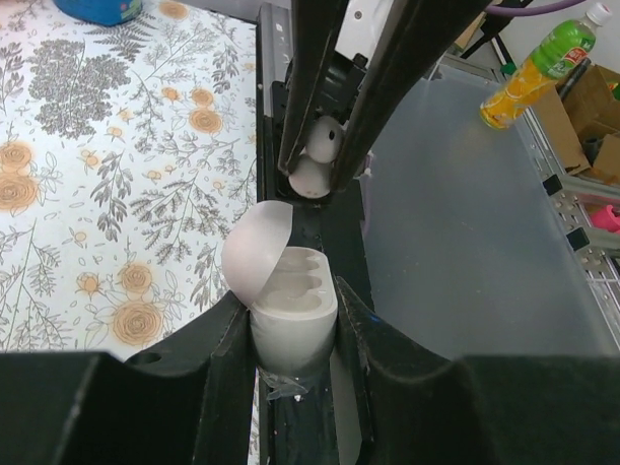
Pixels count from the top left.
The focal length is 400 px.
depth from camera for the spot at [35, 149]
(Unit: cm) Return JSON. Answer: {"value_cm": 38}
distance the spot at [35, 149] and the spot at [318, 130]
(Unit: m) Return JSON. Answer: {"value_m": 0.38}
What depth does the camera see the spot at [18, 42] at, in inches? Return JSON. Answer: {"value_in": 17}
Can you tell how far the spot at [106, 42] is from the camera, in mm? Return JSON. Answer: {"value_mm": 491}
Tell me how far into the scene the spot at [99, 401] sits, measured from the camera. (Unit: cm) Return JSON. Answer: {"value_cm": 3}
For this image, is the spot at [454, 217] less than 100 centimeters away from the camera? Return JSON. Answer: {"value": true}
